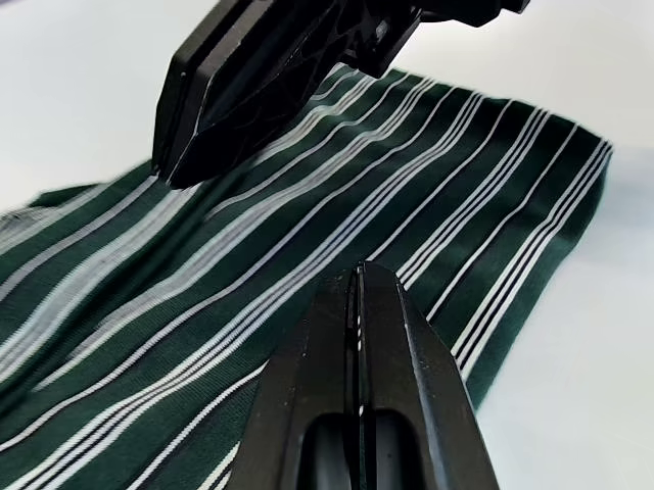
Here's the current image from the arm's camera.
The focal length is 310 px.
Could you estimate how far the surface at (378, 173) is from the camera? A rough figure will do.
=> 20 centimeters.
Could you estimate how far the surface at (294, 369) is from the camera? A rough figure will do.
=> 6 centimeters.
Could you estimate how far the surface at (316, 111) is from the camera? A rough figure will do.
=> 24 centimeters.
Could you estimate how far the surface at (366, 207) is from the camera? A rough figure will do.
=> 19 centimeters.
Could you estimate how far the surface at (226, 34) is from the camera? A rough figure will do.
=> 9 centimeters.
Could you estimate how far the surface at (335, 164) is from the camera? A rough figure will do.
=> 21 centimeters.
